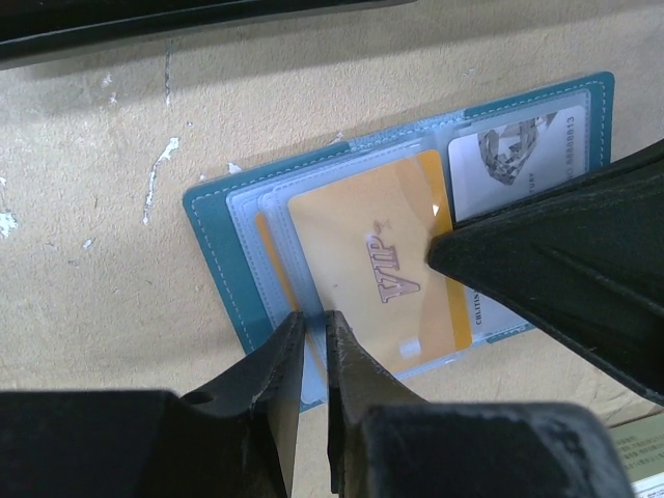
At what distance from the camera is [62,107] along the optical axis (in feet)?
0.38

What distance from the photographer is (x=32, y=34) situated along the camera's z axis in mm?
84

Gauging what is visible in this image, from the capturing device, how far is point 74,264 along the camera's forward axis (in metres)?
0.13

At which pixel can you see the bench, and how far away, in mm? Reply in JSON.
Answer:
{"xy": [84, 312], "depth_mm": 138}

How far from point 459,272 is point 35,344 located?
148mm

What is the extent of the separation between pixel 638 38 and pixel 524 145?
0.229ft

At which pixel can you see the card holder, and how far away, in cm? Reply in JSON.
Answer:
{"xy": [213, 239], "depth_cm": 13.9}

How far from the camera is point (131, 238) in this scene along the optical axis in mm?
134

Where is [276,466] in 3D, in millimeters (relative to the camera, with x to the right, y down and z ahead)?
(-11, 38, 71)

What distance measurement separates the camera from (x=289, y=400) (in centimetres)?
9.4

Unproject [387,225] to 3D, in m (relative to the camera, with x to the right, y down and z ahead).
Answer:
(0.018, -0.010, 0.145)

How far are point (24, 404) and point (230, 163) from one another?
0.11m

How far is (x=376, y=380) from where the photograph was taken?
0.275 feet

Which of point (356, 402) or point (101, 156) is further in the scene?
point (101, 156)

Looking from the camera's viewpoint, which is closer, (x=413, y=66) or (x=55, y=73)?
(x=55, y=73)

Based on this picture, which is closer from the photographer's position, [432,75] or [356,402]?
[356,402]

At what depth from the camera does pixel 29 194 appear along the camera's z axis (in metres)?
0.12

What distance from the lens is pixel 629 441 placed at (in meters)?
0.23

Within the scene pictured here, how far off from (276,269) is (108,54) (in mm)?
83
